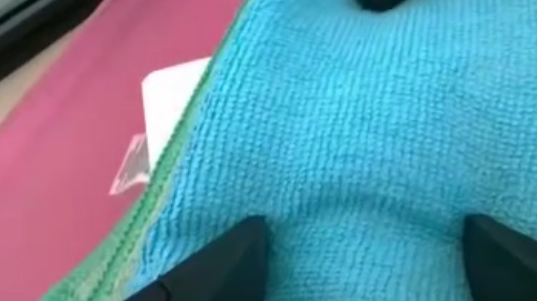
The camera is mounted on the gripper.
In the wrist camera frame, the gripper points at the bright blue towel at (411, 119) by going up.
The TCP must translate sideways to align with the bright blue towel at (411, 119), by 1.1 cm to the right.
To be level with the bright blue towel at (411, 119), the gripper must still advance 1.7 cm.
